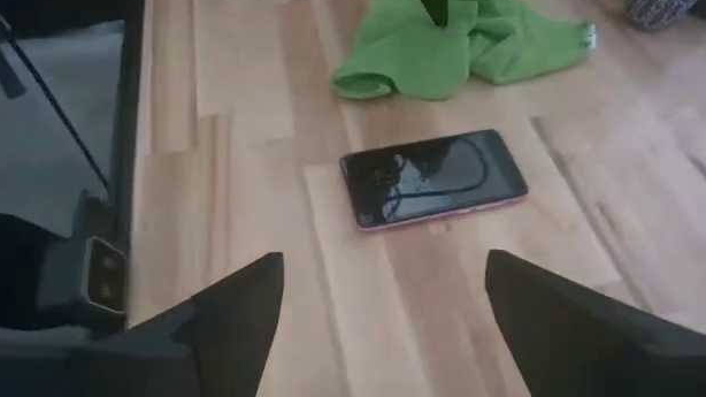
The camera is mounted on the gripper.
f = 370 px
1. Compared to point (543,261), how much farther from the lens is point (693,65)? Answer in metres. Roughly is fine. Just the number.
0.13
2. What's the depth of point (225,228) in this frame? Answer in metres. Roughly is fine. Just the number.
0.29
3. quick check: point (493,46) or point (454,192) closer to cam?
point (454,192)
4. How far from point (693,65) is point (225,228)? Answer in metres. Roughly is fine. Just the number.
0.53
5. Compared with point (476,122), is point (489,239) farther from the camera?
no
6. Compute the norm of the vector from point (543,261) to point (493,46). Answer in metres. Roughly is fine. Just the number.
0.22
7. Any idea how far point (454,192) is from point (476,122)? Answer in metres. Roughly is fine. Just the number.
0.09
